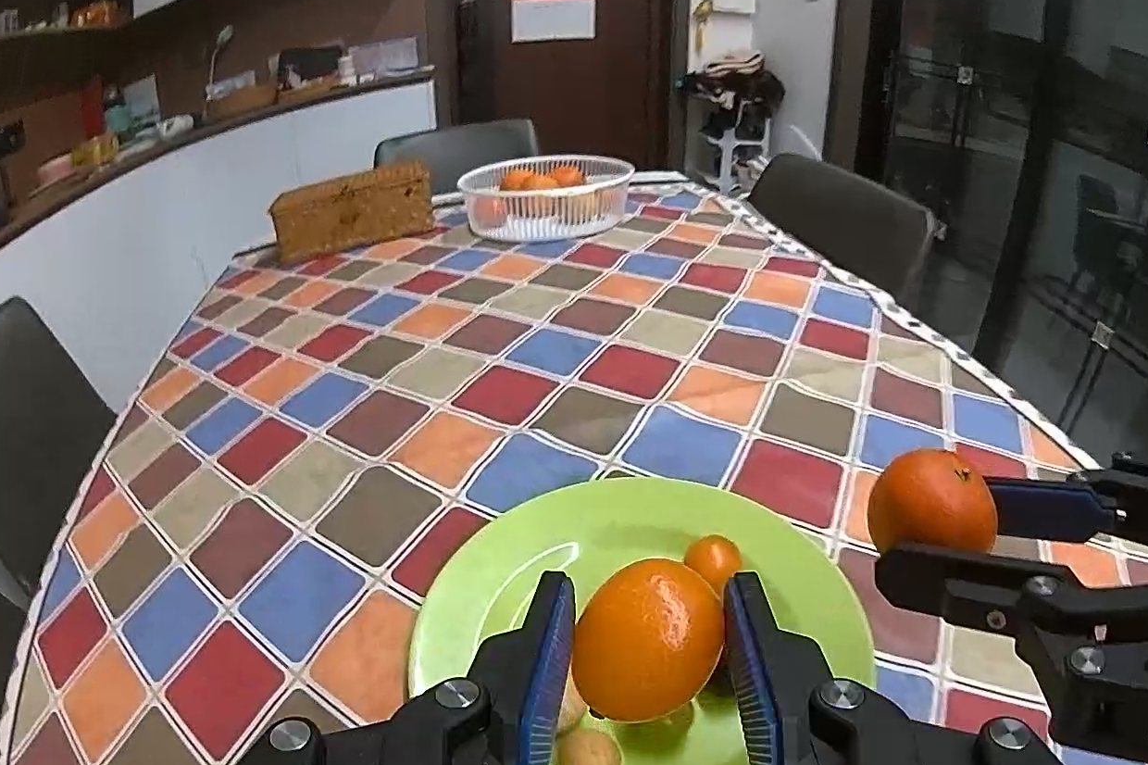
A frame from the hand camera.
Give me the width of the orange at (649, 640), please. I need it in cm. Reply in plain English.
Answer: Side to side, the width of the orange at (649, 640) is about 3.0 cm.
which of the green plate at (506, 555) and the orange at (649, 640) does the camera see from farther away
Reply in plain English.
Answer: In this photo, of the green plate at (506, 555) and the orange at (649, 640), the more distant one is the green plate.
